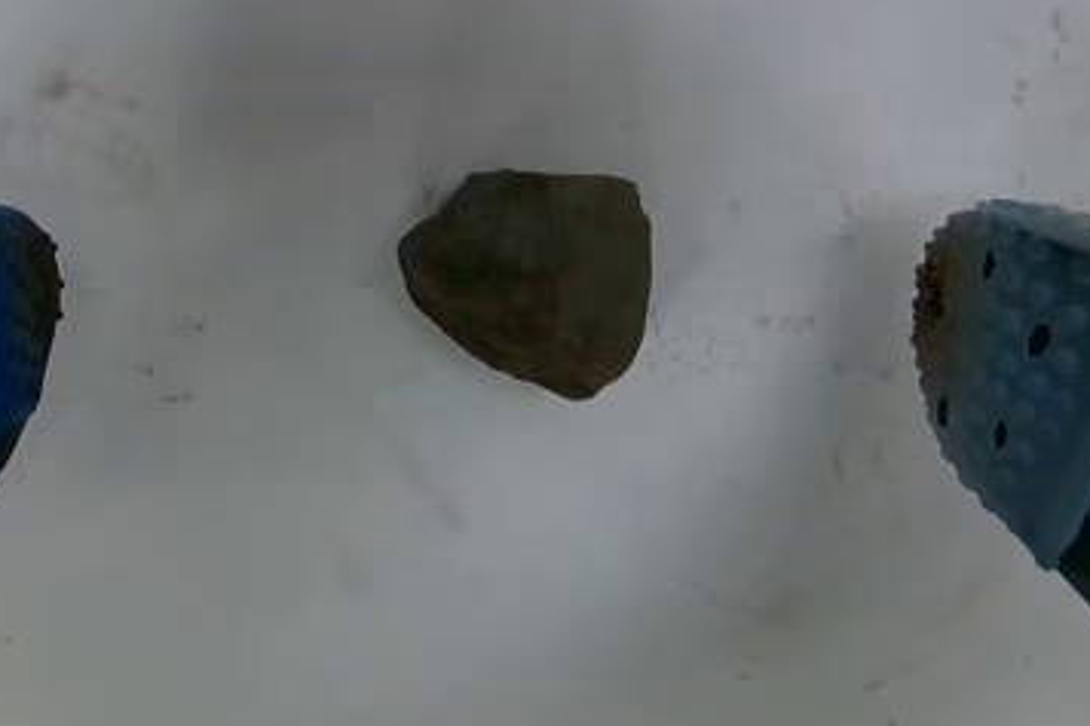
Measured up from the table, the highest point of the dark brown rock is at 0.015 m.
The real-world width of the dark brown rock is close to 0.025 m.
